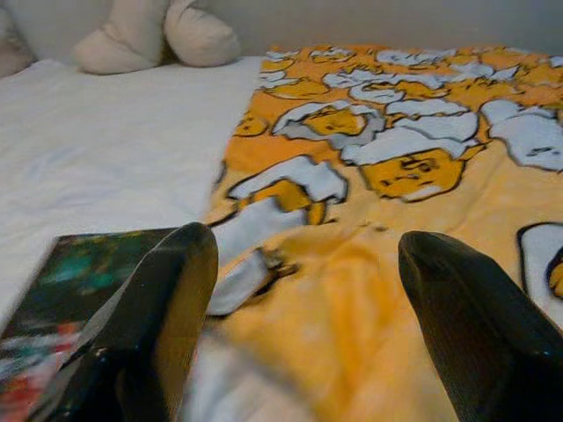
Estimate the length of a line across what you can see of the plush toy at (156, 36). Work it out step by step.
Real span ~ 44.1 cm
Opposite edges: (86, 36), (236, 36)
Apparent span = 236 - 86 = 150 px
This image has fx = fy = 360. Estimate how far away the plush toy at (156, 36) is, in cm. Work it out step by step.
Depth = focal length * real span / apparent span = 360 * 44.1 / 150 = 105.8 cm
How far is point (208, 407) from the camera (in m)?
0.214
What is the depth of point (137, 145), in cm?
56.3
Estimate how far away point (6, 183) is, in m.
0.477
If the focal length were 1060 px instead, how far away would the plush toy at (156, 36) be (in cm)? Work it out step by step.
Depth = focal length * real span / apparent span = 1060 * 44.1 / 150 = 311.6 cm
